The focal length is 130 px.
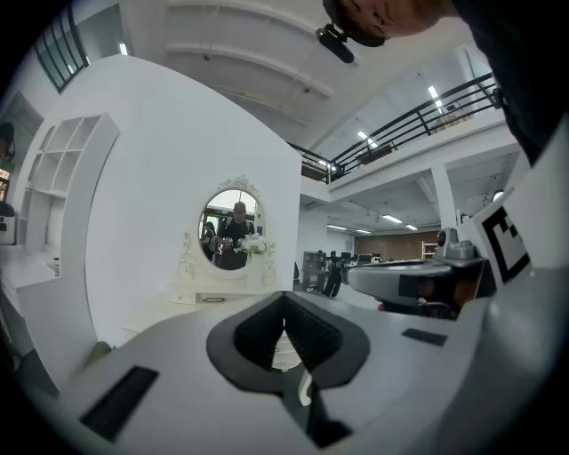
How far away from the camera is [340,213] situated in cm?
422.6

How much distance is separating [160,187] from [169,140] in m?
0.364

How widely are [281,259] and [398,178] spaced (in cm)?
204.5

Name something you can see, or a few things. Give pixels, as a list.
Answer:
- oval mirror (233,227)

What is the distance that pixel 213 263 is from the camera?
77.2cm

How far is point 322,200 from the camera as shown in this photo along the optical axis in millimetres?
3041

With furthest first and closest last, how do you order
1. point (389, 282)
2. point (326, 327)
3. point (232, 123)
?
point (232, 123) > point (389, 282) > point (326, 327)

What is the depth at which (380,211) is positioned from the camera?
3.685 m

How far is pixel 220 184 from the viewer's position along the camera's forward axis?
31.73 inches

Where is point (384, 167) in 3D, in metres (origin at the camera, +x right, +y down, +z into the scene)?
(1.624, -0.950, 1.725)

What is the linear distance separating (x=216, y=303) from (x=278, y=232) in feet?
1.993

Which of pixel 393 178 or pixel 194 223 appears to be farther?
pixel 393 178

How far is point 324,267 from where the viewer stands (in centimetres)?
390.8

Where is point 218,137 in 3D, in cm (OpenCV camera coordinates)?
(-46.5, -66.1, 82.5)

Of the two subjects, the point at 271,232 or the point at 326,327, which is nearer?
the point at 326,327

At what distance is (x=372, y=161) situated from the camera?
220.2 centimetres

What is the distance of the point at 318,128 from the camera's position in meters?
3.620

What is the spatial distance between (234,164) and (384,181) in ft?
7.170
